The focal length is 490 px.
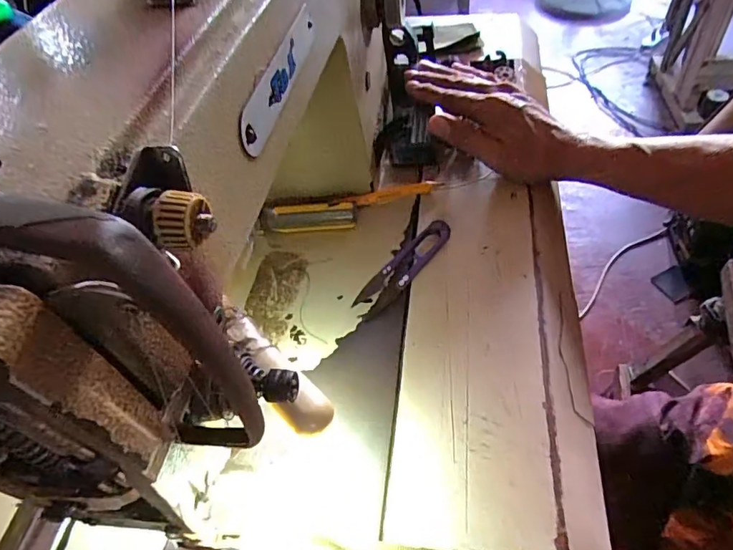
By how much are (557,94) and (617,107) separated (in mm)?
240

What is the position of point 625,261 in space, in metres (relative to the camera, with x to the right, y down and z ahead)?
(0.722, -0.037, 1.320)

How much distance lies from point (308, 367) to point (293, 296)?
64 mm

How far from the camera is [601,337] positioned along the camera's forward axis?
3.911 feet

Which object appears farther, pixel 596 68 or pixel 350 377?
pixel 596 68

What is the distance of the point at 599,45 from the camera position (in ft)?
7.210

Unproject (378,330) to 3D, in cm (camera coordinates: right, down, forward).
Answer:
(0.9, 3.9, 34.7)

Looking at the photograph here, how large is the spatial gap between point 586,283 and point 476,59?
3.019 ft

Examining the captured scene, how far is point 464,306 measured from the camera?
34.8 centimetres

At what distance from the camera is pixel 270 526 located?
26.0cm

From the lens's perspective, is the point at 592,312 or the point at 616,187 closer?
the point at 616,187

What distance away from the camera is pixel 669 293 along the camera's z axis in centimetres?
126.0

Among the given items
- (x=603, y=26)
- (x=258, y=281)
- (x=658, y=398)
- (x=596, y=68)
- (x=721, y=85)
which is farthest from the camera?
(x=603, y=26)

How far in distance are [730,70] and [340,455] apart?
1988 mm

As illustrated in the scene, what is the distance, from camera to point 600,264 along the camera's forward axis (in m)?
1.333

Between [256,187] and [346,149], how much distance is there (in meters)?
0.219

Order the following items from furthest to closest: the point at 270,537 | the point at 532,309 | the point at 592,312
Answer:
the point at 592,312
the point at 532,309
the point at 270,537

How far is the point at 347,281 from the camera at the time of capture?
376 mm

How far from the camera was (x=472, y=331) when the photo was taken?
1.098 ft

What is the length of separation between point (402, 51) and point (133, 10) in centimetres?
34.3

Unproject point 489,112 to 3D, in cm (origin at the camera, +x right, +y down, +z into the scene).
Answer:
(10.2, -13.4, 40.0)

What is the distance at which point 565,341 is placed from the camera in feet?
1.086

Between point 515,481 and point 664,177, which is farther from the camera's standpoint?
point 664,177
